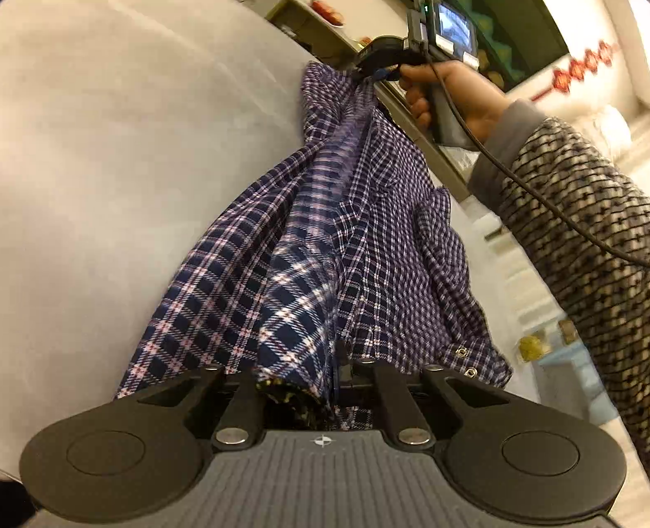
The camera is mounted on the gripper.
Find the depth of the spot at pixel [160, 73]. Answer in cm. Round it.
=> Estimated at 20 centimeters.
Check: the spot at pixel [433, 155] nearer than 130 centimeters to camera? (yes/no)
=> No.
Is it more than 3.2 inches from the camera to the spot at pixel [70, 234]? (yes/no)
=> Yes.
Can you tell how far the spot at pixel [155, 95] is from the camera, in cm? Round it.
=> That's 19 centimeters.
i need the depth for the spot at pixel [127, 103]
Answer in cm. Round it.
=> Approximately 16 centimeters.
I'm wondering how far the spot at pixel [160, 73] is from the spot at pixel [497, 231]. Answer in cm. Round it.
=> 248 centimeters
